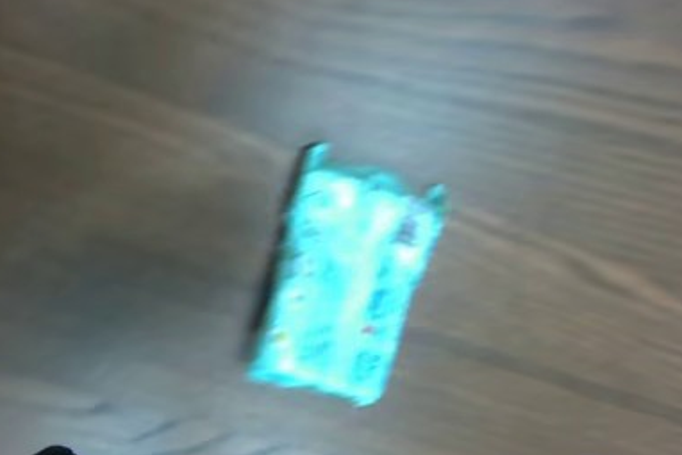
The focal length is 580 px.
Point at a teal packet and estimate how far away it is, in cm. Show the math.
Pixel: (361, 225)
Opposite edges: (307, 386), (379, 170)
Size in the image = √((379 - 307)² + (386 - 170)²) = 228 px
Physical size ≈ 11.7 cm
Distance = focal length × physical size / size in the image = 580 × 11.7 / 228 = 29.8 cm
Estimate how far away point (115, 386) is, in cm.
31.8
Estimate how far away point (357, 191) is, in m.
0.288
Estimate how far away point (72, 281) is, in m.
0.301
